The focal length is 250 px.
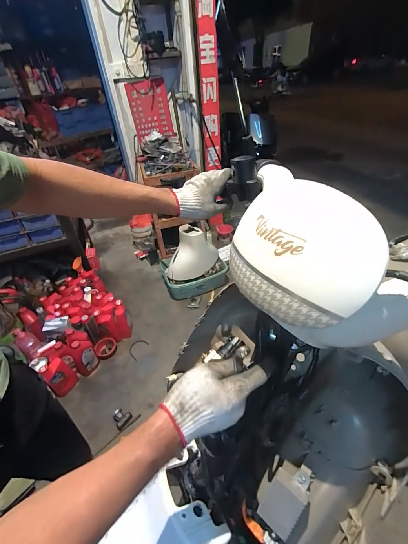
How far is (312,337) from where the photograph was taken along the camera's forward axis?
298mm

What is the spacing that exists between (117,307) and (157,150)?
121.0 cm

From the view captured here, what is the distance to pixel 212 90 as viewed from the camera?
5.729 ft

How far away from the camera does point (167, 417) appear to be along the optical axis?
0.296 meters

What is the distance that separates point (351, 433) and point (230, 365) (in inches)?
7.48

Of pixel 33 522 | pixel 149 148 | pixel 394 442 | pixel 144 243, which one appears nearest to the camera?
pixel 33 522

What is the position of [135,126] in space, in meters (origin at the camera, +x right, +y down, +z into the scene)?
(-0.553, -1.178, 2.002)

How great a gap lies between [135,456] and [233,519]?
0.445 meters

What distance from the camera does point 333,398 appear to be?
0.368 meters

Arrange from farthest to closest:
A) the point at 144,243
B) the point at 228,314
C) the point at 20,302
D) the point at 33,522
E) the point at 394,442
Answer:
the point at 144,243 > the point at 20,302 > the point at 228,314 > the point at 394,442 > the point at 33,522

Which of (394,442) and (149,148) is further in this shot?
(149,148)

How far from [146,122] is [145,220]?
0.783 m

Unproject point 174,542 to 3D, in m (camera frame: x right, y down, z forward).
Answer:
(-0.056, 0.513, 0.489)

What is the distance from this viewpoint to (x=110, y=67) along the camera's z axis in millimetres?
1736

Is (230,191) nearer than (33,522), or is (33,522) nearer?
(33,522)

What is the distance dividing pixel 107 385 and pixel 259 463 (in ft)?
3.707

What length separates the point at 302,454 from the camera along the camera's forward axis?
1.211 ft

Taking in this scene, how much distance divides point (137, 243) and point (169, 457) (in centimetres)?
218.9

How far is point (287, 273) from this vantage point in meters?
0.256

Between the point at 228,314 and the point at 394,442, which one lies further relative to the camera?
the point at 228,314

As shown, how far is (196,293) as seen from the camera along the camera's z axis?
1.775 meters

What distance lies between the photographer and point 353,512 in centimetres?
36.2

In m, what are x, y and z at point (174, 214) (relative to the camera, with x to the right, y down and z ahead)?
(-0.056, -0.110, 0.480)
